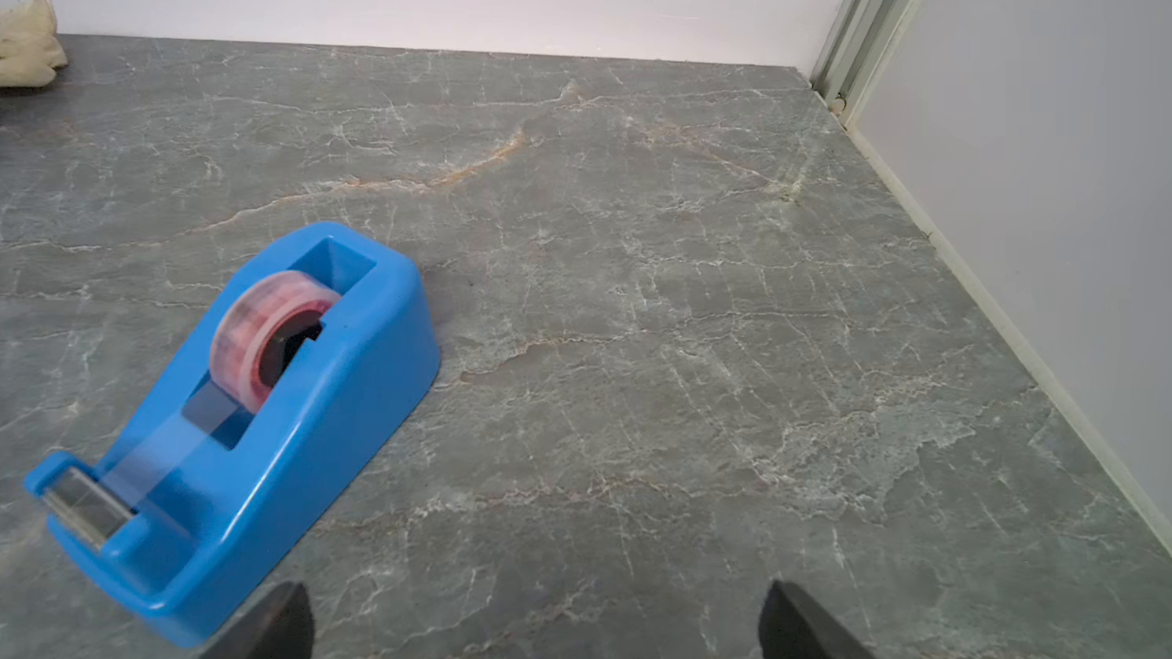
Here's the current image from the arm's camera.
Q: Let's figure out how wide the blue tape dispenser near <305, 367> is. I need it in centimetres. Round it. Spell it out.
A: six centimetres
